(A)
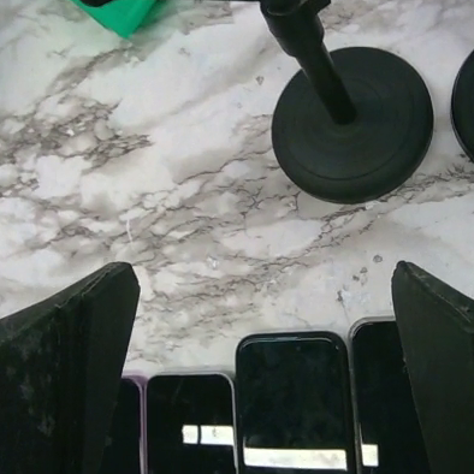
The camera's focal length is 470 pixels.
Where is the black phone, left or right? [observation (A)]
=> right
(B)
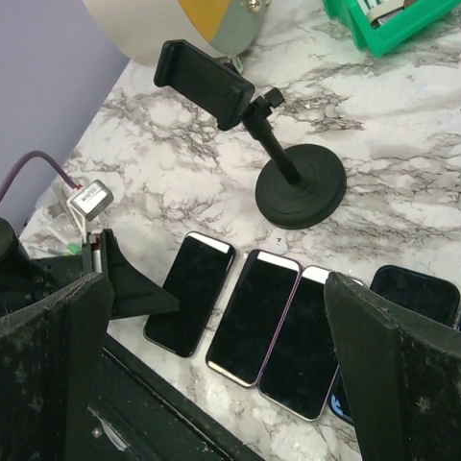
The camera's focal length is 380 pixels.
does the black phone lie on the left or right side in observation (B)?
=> right
